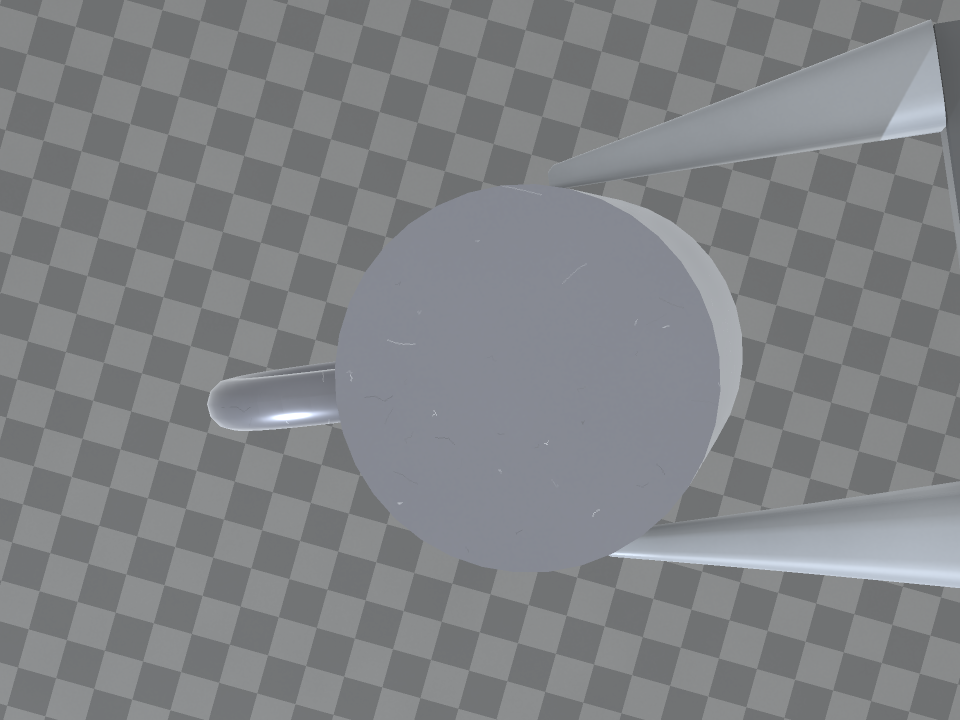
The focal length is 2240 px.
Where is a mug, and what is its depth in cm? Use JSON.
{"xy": [522, 375], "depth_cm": 38.5}
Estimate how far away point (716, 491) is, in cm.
64.0
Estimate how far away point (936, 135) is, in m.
0.641
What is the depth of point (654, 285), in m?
0.381
